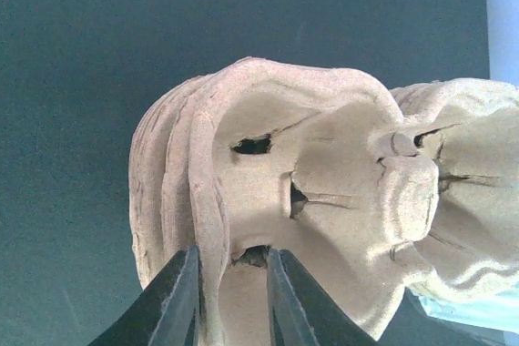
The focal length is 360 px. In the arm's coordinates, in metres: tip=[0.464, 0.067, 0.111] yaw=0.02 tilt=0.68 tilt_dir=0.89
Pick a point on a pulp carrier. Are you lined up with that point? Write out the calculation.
Pulp carrier: pixel (319, 188)
Going straight down, the gripper lands at: (234, 268)
Error right in the image ≈ 0.061 m
Error up in the image ≈ 0.017 m
Image right, in the arm's axes = (cos(yaw), sin(yaw)) = (cos(0.02), sin(0.02)) = (1.000, 0.020)
Image up, in the arm's axes = (-sin(yaw), cos(yaw)) = (-0.020, 1.000)
Move = error right * image right + error up * image up = 0.061 * (1.000, 0.020) + 0.017 * (-0.020, 1.000) = (0.061, 0.018) m
Target = tip + move = (0.464, 0.067) + (0.061, 0.018) = (0.525, 0.085) m
Distance to move = sqrt(0.061^2 + 0.018^2) = 0.064 m
Lined up (within 0.02 m)? 0.064 >= 0.02, so no
